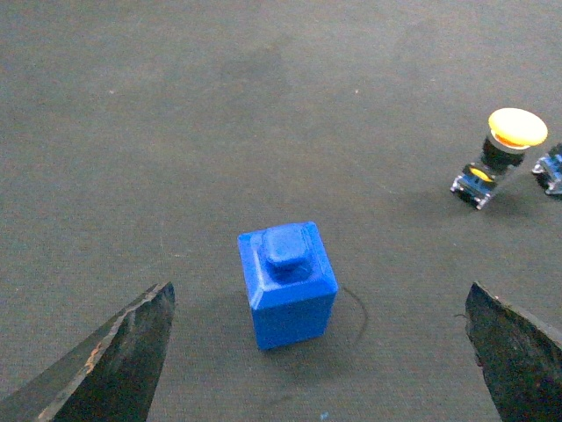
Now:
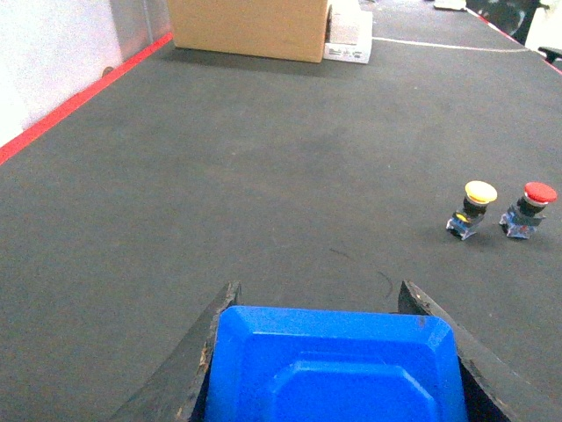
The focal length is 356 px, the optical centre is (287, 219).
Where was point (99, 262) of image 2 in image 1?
out of view
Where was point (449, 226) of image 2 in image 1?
[456, 187]
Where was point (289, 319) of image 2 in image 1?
moved
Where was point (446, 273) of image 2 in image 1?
[458, 277]
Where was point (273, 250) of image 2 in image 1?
[158, 265]
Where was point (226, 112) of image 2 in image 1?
[111, 25]
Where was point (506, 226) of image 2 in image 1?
[545, 177]
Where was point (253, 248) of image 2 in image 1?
[122, 266]
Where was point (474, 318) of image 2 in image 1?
hidden
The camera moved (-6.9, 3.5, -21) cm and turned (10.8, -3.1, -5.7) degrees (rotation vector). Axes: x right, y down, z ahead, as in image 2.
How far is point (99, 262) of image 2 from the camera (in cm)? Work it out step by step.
In image 1: out of view, so can't triangulate
Estimated depth ~ 44.1 cm
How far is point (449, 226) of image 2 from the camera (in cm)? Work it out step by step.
In image 1: (456, 187)
Lens distortion: small
Without the rotation = (456, 187) rotated by (-10.8, 3.1, 5.7) degrees = (480, 273)
Disparity in y = 273 - 226 = 47 px
Pixels from centre = 273 - 219 = 54 px
Depth = (focal length * move down - pixels from centre * move ahead) / disparity = (356 * 3.5 - 54 * (-21)) / 47 = (1246 - (-1134)) / 47 = 2380 / 47 = 50.6 cm
